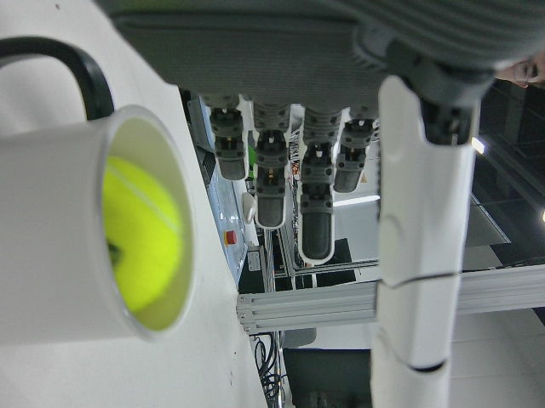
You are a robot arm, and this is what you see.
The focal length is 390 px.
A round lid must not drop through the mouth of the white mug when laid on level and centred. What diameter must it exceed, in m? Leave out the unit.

0.086

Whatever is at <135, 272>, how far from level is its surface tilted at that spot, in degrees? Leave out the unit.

71

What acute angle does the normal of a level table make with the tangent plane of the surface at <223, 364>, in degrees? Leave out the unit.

90

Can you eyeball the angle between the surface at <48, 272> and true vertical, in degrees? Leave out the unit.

4

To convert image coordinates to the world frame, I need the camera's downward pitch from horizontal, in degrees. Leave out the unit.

7

